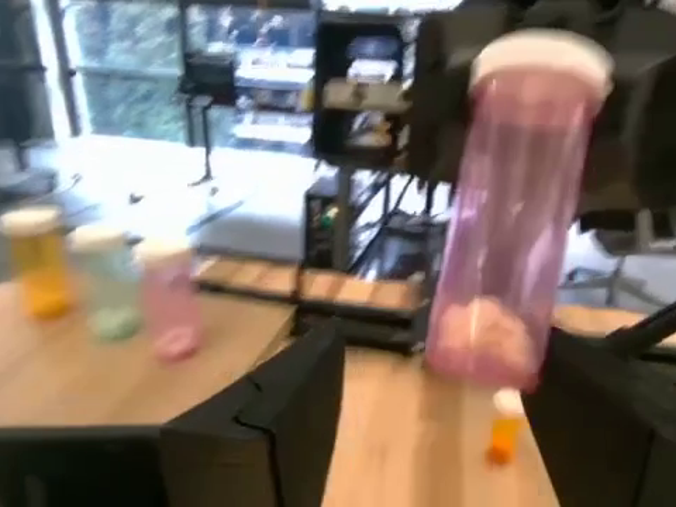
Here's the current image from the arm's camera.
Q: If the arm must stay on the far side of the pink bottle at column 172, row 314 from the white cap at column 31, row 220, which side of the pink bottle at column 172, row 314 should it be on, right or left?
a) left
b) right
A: b) right
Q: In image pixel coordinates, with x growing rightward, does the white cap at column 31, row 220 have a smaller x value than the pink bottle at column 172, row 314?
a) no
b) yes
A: b) yes
